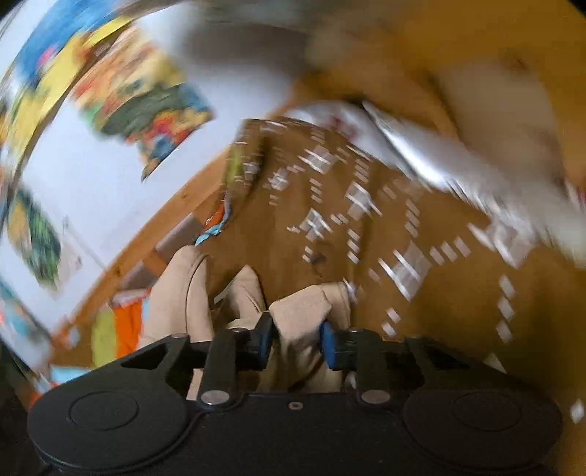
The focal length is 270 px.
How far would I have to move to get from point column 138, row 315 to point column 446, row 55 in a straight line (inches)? 28.1 in
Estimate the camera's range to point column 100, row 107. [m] 0.483 m
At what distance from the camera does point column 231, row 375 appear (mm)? 64 mm
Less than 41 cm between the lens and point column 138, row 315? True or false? False
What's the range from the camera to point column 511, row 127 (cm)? 15.6 cm
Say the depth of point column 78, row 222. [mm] 595 mm
